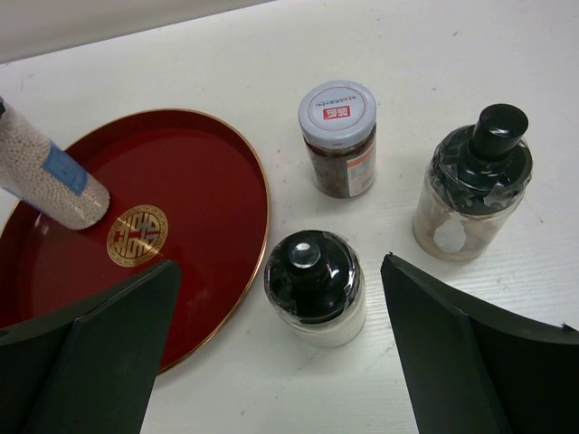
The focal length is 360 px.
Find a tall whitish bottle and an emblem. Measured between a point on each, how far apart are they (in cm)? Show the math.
Tall whitish bottle: pixel (45, 177), depth ≈ 32.5 cm
Emblem: pixel (137, 235), depth ≈ 37.3 cm
Offset in the image plane ≈ 8.5 cm
Depth offset = 37.3 − 32.5 = 4.8 cm
Total distance = √(offset in the image plane² + depth offset²) = √(8.5² + 4.8²) = 9.8 cm
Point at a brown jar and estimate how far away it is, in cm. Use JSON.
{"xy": [339, 149], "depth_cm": 27.7}
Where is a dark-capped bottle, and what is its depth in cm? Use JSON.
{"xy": [315, 287], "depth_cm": 19.3}
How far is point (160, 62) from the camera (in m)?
0.49
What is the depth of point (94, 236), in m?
0.38
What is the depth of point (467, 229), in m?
0.25
